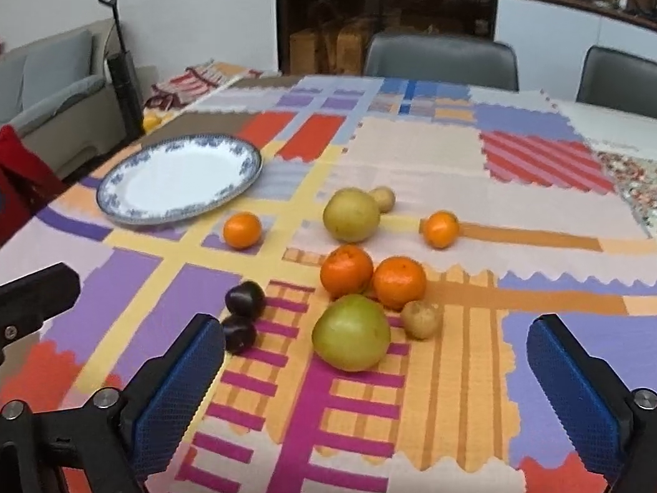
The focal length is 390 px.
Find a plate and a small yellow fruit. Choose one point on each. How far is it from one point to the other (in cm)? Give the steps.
Plate: at (181, 178), depth: about 43.7 cm
Small yellow fruit: at (420, 319), depth: about 25.2 cm
Difference across the image: about 29.4 cm
Depth difference = 43.7 - 25.2 = 18.5 cm
Total distance = sqrt(difference across the image^2 + depth difference^2) = sqrt(29.4^2 + 18.5^2) = 34.7 cm
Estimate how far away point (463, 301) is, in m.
0.293
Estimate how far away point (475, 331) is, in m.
0.268
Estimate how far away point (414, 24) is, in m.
1.416
